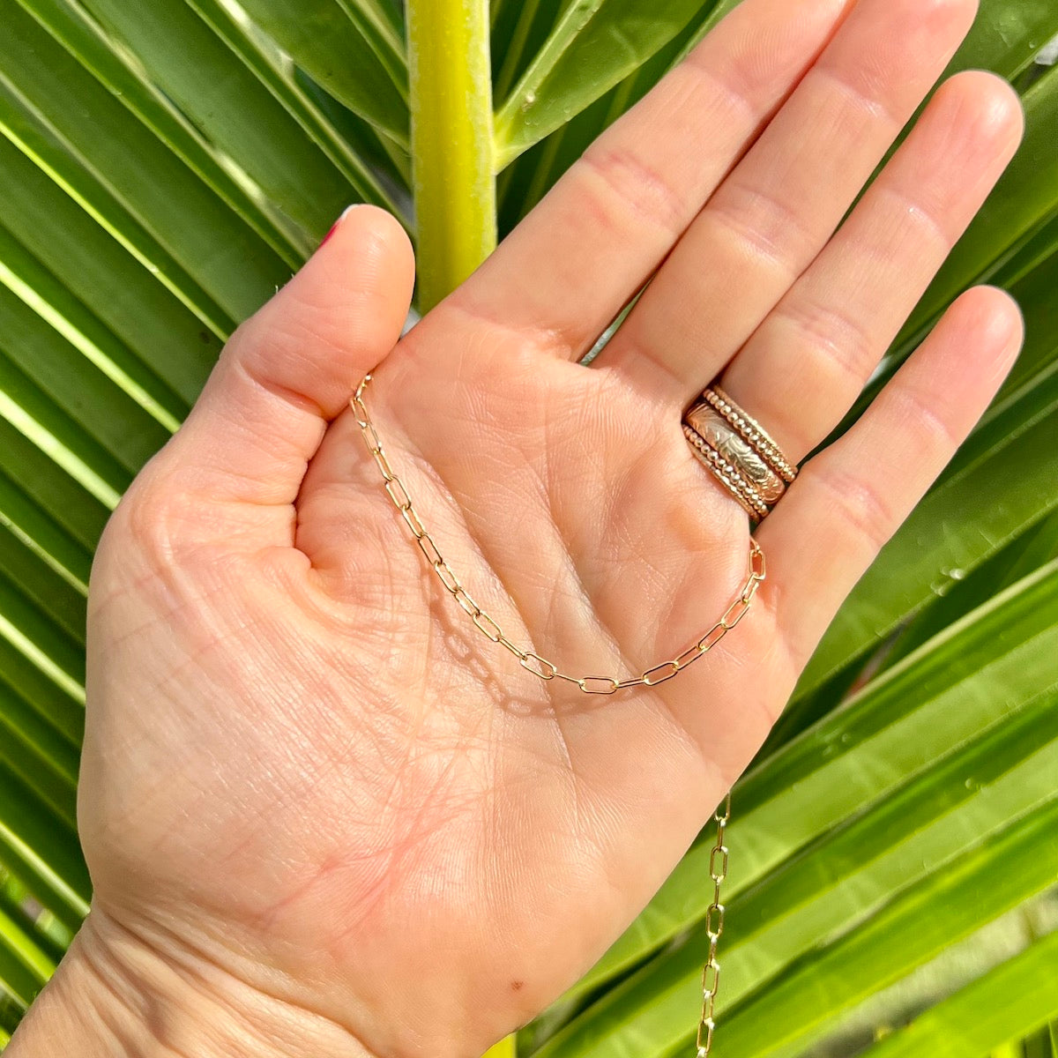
What is the distance between the spot at x=320, y=547 and the stacked gold ring at x=737, y=451, measured point to point, in metres?
0.063
the depth at the spot at x=13, y=378, in metres?
0.221
Depth to the stacked gold ring at x=737, y=451, please. Answer in metres.
0.207
Could you estimate how far the spot at x=343, y=253 is from the camera, in metres?
0.197
Range to the spot at x=443, y=695, in metres?
0.207
From this vantage point, how far off is the spot at x=320, y=547, in metres?
0.208
